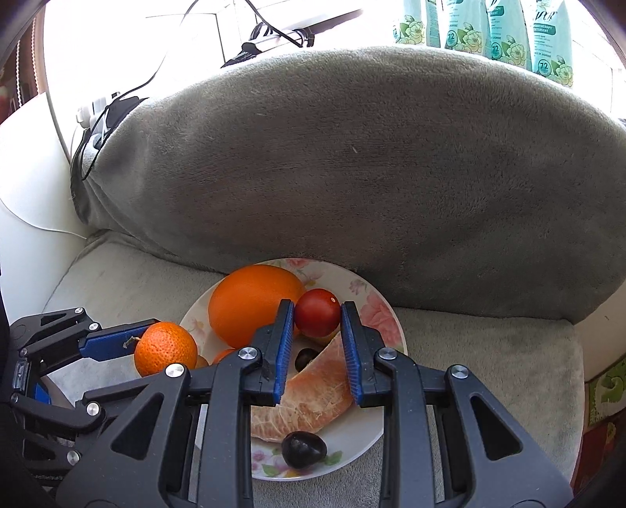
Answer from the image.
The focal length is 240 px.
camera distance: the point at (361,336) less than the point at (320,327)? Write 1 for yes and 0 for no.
1

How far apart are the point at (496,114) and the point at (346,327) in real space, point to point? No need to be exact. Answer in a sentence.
It's about 122 mm.

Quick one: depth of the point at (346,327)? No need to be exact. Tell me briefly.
About 99 mm from the camera.

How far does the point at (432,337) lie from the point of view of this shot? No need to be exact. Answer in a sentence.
It's 171 mm away.

